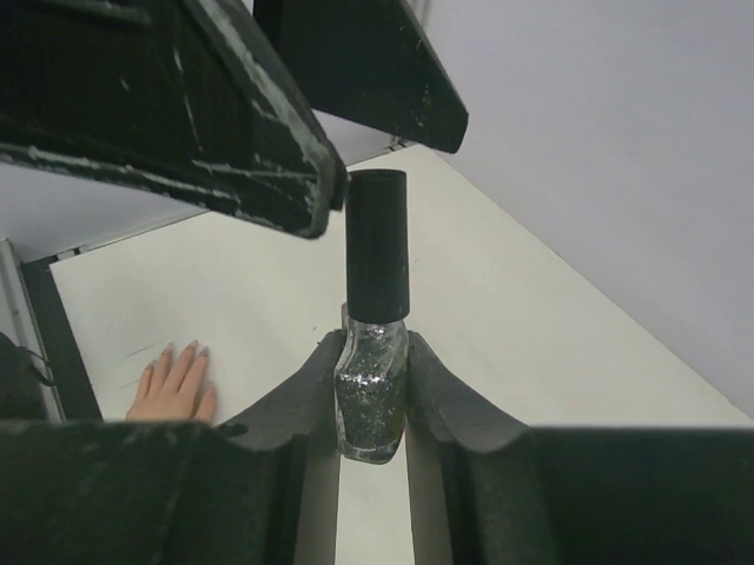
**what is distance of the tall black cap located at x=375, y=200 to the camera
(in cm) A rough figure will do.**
11 cm

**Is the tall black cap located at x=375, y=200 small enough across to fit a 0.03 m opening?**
Yes

